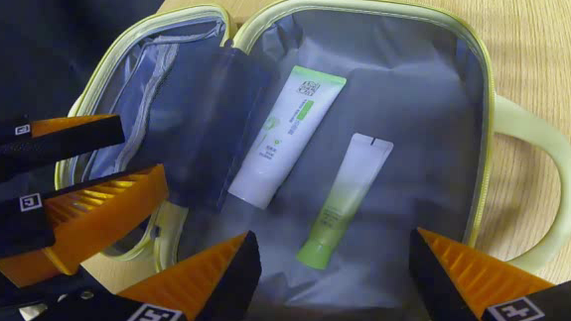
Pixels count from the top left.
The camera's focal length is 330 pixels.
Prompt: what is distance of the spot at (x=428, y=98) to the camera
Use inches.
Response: about 9.3 in

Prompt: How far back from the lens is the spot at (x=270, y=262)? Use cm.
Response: about 26.3 cm

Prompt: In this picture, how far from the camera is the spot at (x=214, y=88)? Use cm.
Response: about 25.1 cm

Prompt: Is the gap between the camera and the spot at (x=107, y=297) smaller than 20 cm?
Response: yes

